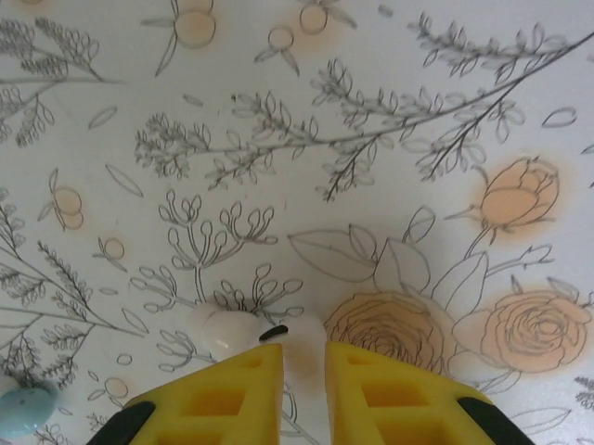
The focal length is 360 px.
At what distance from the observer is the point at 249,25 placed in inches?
3.54

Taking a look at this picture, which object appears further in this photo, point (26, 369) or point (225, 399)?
point (26, 369)

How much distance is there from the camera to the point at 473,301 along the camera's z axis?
0.329 feet

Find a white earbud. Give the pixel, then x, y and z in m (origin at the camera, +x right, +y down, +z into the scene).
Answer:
(227, 331), at (-0.022, 0.034, 0.112)

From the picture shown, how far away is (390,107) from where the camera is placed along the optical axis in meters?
0.09

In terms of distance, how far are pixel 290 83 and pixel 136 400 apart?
0.08 meters

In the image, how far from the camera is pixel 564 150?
8.6 centimetres

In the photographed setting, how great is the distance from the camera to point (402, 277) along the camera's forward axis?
0.333 ft

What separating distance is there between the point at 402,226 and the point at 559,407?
0.236 feet

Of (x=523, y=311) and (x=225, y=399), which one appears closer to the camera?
(x=225, y=399)

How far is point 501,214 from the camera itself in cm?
9.3

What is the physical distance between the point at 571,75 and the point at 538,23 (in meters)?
0.01

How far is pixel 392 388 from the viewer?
0.07 m

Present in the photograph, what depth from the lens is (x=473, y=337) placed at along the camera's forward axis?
0.10m

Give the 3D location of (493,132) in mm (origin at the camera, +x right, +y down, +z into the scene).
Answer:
(47, -22, 88)

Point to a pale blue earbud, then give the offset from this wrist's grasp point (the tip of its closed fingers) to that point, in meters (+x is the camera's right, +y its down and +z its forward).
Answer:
[23, 409], offset (-0.098, 0.030, 0.032)

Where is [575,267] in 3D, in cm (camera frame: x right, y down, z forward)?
(7.2, 1.2, 9.3)

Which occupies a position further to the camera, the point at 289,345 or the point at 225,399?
the point at 289,345

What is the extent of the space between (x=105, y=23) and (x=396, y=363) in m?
0.11
